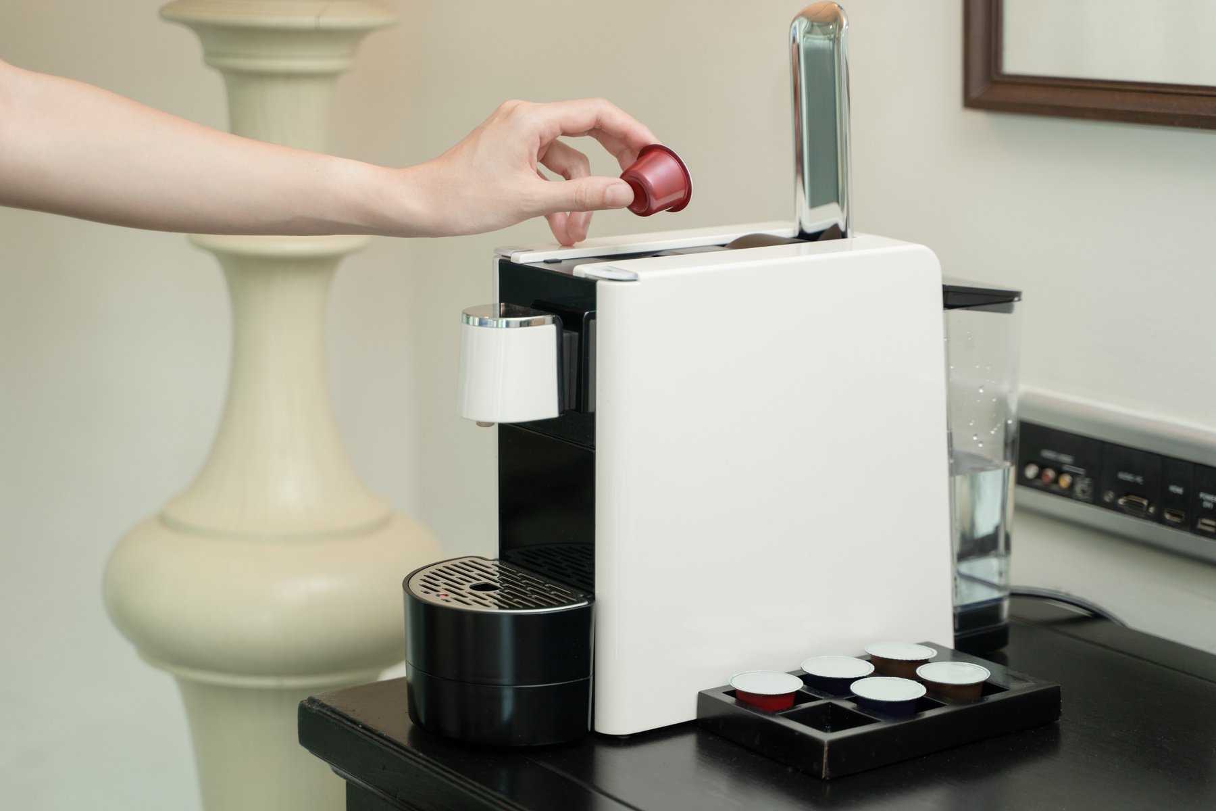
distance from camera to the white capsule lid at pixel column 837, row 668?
Approximately 43.5 in.

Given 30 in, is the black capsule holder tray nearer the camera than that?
No.

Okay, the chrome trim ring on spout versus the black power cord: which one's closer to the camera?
The chrome trim ring on spout.

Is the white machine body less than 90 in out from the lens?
Yes.

